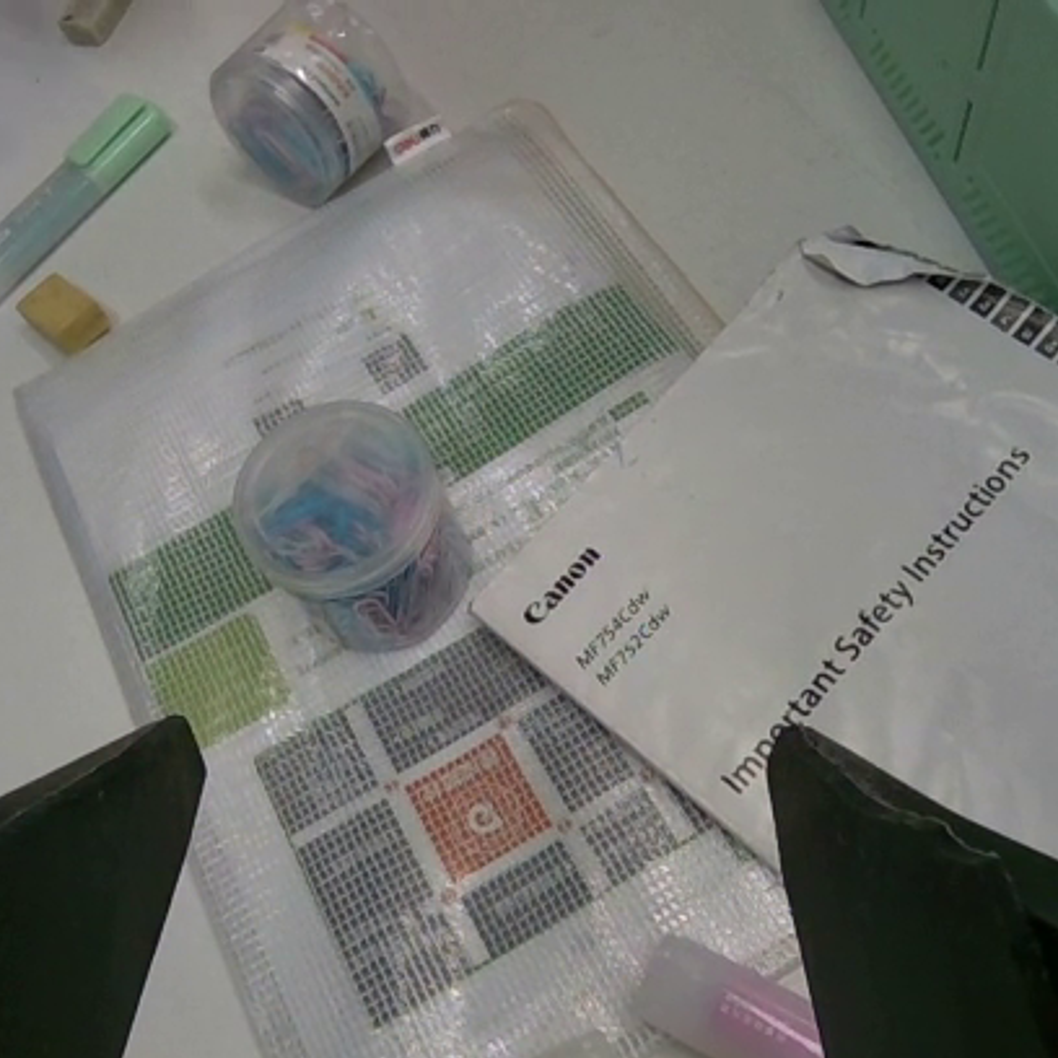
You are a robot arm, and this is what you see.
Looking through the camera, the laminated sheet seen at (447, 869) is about 29.3 cm away.
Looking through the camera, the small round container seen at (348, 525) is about 28.9 cm away.
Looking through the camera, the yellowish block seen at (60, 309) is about 39.9 cm away.
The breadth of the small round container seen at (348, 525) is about 5.7 cm.
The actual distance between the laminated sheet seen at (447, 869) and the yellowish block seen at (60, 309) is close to 27.6 cm.
